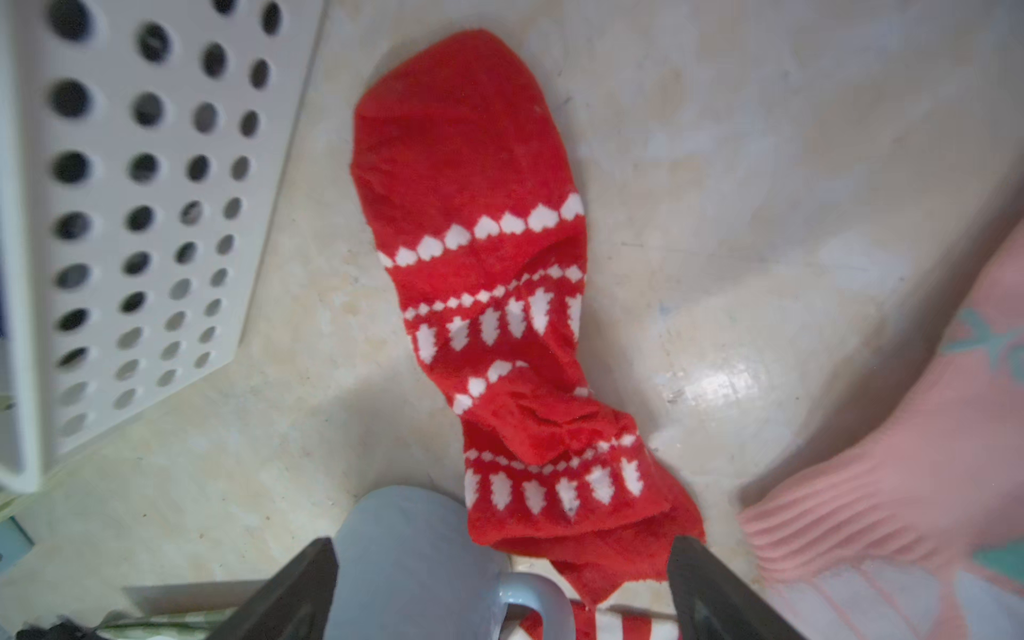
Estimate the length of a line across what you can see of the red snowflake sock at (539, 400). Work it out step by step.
True size ≈ 22.3 cm
Edges: (412, 57), (610, 592)
Size in the image = sqrt((610 - 412)^2 + (592 - 57)^2) = 570 px
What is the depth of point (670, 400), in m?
0.145
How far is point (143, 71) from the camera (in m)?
0.083
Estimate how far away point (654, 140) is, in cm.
11.4
